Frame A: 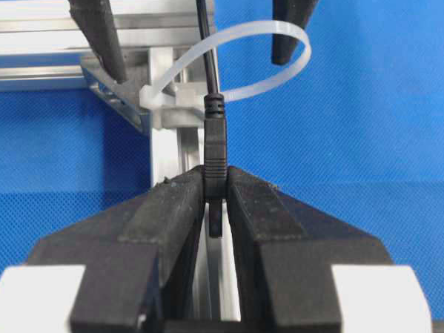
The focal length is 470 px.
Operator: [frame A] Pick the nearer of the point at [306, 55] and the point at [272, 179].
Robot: The point at [306, 55]
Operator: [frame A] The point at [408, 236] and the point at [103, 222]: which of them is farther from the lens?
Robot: The point at [408, 236]
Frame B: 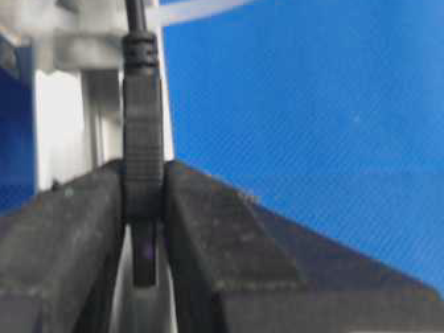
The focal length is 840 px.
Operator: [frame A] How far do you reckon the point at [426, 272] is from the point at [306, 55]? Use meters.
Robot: 0.105 meters
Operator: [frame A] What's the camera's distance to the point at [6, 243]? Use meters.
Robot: 0.190 meters
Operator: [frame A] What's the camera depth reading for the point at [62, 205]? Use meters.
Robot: 0.198 meters
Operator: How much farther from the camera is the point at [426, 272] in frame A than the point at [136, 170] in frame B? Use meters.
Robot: 0.046 meters
